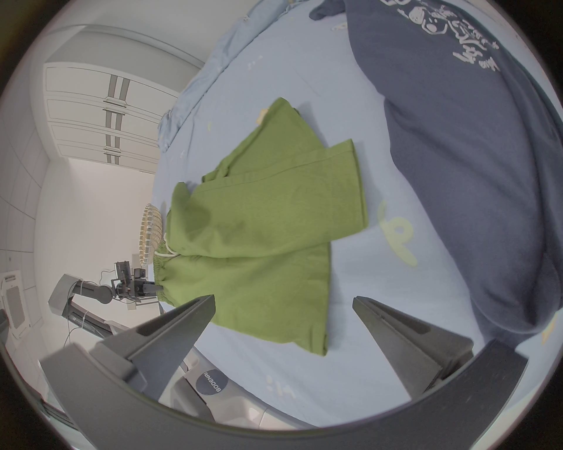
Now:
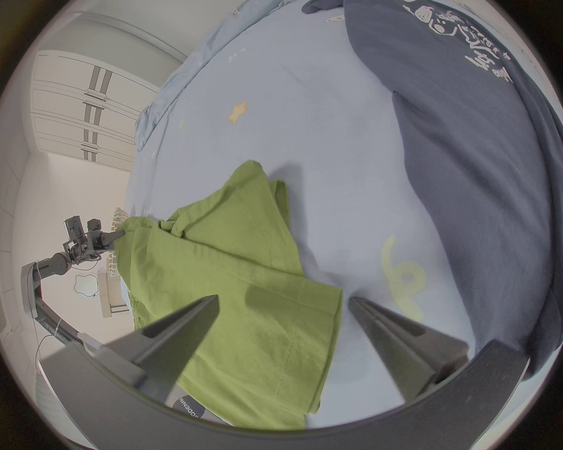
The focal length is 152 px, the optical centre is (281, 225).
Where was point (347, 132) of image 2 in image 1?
[351, 130]
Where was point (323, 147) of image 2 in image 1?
[335, 142]
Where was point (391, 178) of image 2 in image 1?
[383, 161]
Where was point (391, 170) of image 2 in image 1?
[383, 155]
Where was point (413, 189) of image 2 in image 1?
[398, 167]
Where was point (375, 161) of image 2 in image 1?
[371, 150]
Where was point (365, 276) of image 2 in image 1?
[367, 229]
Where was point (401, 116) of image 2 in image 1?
[390, 115]
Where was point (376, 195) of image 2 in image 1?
[372, 173]
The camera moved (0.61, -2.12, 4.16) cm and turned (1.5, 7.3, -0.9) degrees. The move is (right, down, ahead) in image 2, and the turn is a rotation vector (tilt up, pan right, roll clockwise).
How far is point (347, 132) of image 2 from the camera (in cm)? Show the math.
Same point in image 1: (351, 130)
Lens distortion: too large to triangulate
Estimated depth ≈ 8.9 cm
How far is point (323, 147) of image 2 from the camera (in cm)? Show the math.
Same point in image 1: (335, 142)
Lens distortion: too large to triangulate
Estimated depth ≈ 9.7 cm
